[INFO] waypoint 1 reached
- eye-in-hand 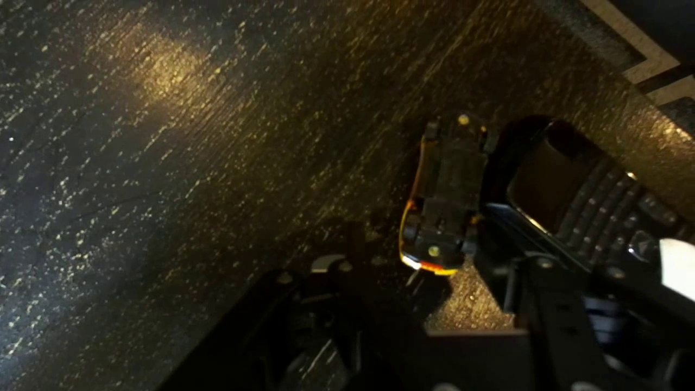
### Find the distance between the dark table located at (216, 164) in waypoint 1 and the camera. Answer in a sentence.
Its depth is about 17 cm.

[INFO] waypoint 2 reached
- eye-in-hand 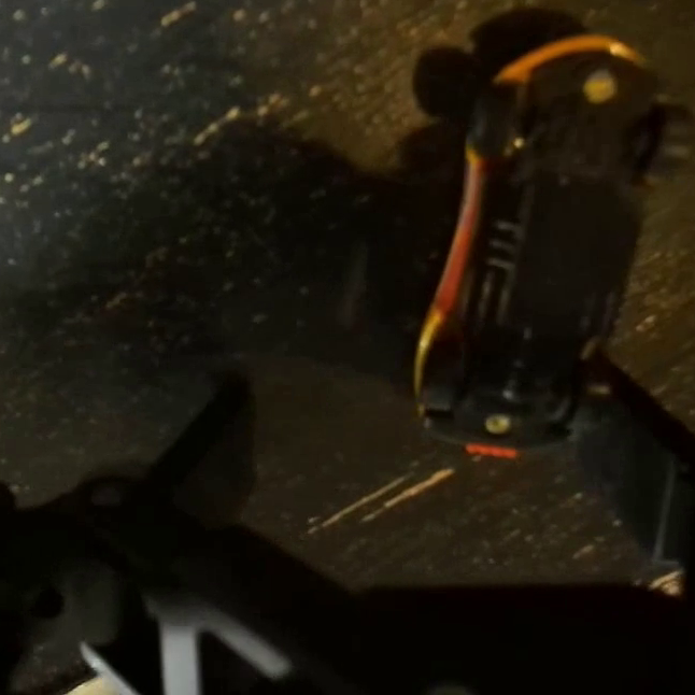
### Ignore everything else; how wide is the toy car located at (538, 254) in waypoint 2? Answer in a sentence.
I'd estimate 3 cm.

